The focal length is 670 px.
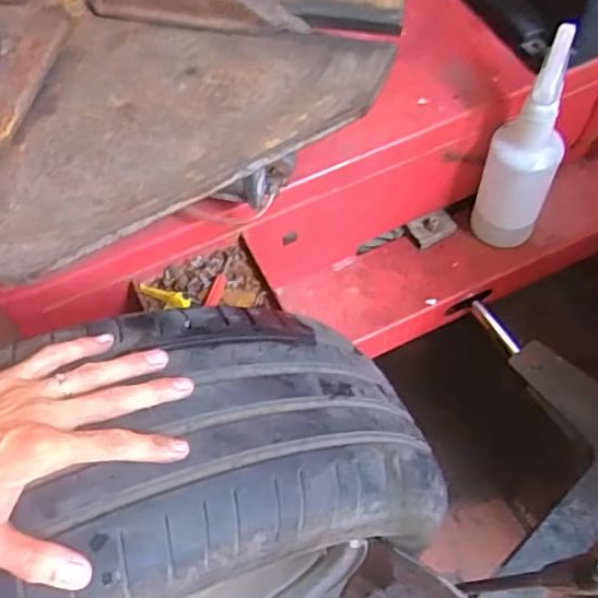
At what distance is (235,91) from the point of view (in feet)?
1.95

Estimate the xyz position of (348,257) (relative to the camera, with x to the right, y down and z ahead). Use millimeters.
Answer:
(69, -58, 947)

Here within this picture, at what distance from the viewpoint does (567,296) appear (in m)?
1.22

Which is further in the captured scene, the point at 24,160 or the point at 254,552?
the point at 24,160

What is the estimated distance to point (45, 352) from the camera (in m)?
0.47

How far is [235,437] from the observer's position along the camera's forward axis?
47.9 cm

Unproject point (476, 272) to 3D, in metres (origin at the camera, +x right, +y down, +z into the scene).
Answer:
(0.247, -0.036, 0.933)

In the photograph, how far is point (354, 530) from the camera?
0.52 meters

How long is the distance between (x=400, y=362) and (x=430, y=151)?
451 millimetres

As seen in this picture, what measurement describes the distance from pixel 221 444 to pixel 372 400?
185mm

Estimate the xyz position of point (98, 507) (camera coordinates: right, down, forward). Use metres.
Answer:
(-0.128, 0.134, 0.424)

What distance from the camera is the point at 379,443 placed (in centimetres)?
56.4

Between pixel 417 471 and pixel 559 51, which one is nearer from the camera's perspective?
pixel 417 471

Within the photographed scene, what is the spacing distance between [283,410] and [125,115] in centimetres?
30.0

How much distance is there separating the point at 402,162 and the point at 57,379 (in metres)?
0.53

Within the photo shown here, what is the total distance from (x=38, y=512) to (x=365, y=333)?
55.0cm

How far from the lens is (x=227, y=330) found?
555mm

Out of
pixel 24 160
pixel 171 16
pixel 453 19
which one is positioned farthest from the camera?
pixel 453 19

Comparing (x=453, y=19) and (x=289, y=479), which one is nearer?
(x=289, y=479)

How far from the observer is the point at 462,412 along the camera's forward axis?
112.8 cm

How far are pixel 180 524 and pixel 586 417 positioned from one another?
58.4cm

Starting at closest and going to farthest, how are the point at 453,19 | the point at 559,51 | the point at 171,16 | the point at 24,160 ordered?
the point at 24,160 < the point at 171,16 < the point at 559,51 < the point at 453,19

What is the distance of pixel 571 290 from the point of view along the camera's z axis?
3.999 ft
